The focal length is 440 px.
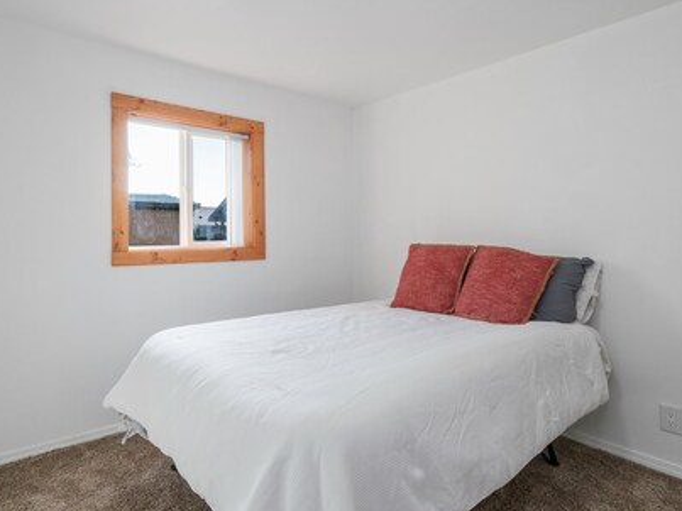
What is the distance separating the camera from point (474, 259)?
270 cm

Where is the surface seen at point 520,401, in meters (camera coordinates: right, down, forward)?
(0.72, 0.58, 1.76)

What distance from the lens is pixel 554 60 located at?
2.55 metres

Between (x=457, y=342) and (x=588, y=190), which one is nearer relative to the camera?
(x=457, y=342)

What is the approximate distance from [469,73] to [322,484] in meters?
2.80

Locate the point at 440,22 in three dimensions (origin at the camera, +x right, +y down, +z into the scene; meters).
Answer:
(0.55, -1.26, 2.30)

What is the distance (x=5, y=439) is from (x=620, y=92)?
376 cm

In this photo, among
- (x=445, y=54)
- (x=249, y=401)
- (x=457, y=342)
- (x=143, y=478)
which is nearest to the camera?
(x=249, y=401)

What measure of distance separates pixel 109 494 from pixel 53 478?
15.1 inches

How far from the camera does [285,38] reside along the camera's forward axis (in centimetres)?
252

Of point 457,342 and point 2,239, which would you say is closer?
point 457,342

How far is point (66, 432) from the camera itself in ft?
8.53

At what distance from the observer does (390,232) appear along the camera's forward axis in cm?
365

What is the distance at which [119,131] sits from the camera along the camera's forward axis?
8.85ft

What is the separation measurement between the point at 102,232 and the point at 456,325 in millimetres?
2123

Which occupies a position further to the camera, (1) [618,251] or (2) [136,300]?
(2) [136,300]

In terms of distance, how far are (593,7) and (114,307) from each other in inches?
124

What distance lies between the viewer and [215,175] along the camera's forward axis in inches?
133

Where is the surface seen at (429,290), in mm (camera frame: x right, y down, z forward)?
(556, 212, 2735)

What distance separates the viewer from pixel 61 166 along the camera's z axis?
2530 mm

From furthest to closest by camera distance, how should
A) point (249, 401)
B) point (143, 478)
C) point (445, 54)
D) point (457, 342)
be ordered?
point (445, 54) → point (143, 478) → point (457, 342) → point (249, 401)

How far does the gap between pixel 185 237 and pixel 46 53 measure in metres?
1.34

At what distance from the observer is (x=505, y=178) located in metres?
2.84
